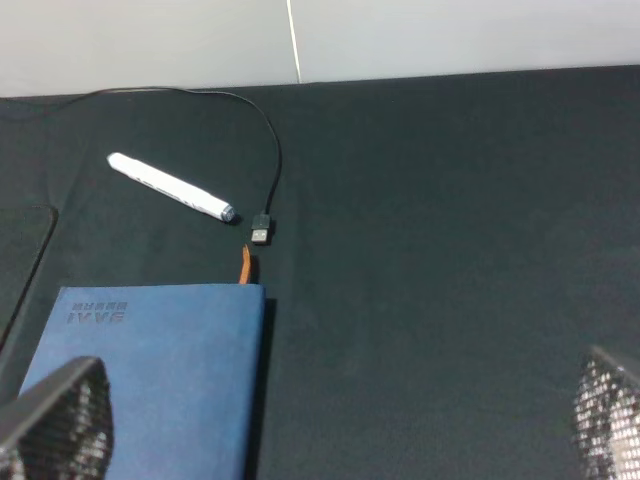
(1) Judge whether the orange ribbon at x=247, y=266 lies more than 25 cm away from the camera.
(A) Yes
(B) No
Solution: A
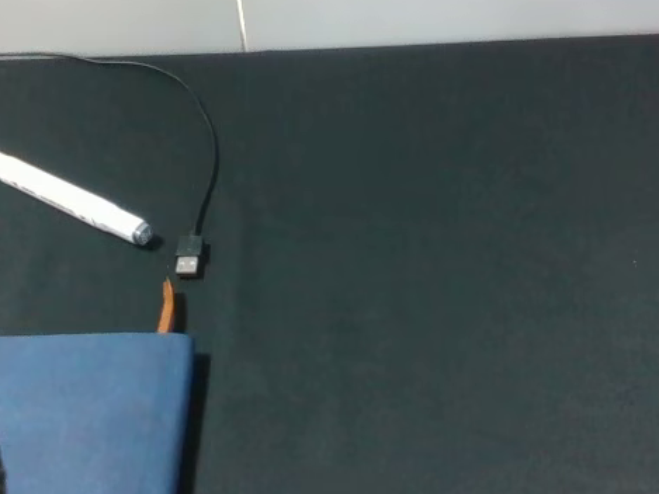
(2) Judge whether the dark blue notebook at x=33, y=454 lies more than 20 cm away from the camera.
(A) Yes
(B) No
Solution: A
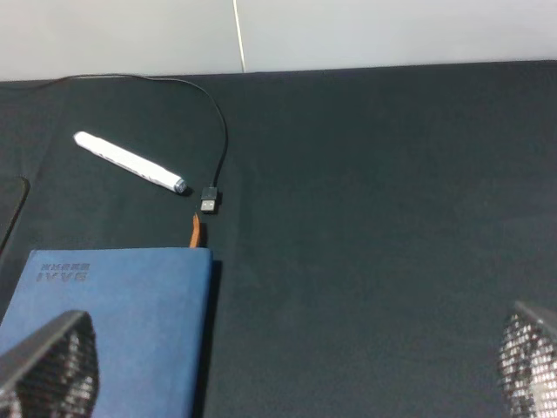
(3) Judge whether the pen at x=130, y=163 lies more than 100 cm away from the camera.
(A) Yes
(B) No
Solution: B
